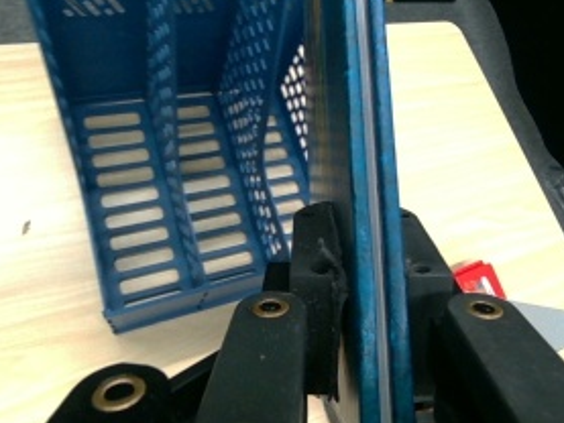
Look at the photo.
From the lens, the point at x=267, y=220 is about 0.46 meters away.
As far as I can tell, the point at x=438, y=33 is 0.72 meters from the camera.
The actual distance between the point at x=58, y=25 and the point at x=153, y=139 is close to 0.15 meters.
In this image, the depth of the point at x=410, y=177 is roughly 0.60 meters.
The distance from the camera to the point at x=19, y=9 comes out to 1.25 meters.
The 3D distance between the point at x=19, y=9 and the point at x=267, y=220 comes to 1.19 meters.
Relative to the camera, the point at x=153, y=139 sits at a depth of 0.52 meters.
